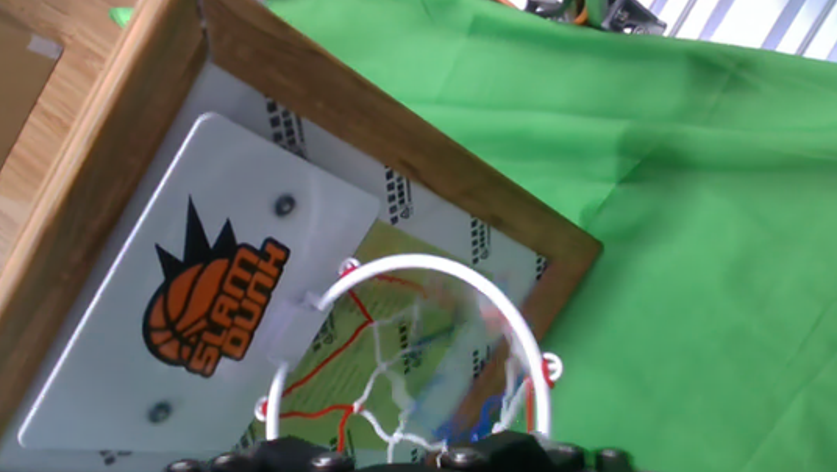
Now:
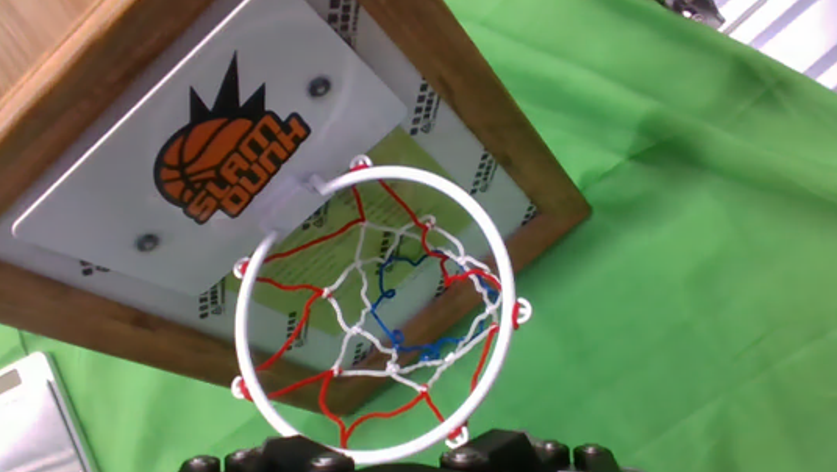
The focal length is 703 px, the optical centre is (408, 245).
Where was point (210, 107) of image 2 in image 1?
[180, 258]
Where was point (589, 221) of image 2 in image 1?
[603, 256]
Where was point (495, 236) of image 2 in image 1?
[502, 300]
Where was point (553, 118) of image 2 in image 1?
[533, 167]
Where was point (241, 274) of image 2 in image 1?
[263, 415]
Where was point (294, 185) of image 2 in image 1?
[290, 308]
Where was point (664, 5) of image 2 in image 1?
[601, 29]
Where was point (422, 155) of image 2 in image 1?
[410, 240]
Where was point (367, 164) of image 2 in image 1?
[356, 266]
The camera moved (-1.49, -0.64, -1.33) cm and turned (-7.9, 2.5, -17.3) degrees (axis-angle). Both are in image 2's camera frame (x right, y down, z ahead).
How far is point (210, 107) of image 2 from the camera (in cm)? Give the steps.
Match in image 1: (180, 258)
Lens distortion: small
Without the rotation = (180, 258) rotated by (7.9, -2.5, 17.3) degrees = (164, 86)
Parallax in x = 164 - 210 = -46 px
Pixels from centre = 164 - 408 = -244 px
Depth = (focal length * move right - pixels from centre * move ahead) / parallax = (703 * (-1.49) - (-244) * (-1.33)) / (-46) = (-1047.47 - 324.52) / (-46) = -1371.99 / (-46) = 29.8 cm
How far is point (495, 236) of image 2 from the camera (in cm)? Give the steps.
Match in image 1: (502, 300)
Lens distortion: small
Without the rotation = (502, 300) rotated by (7.9, -2.5, 17.3) degrees = (465, 225)
Parallax in x = 465 - 495 = -30 px
Pixels from centre = 465 - 408 = 57 px
Depth = (focal length * move right - pixels from centre * move ahead) / parallax = (703 * (-1.49) - 57 * (-1.33)) / (-30) = (-1047.47 - (-75.81)) / (-30) = -971.66 / (-30) = 32.4 cm
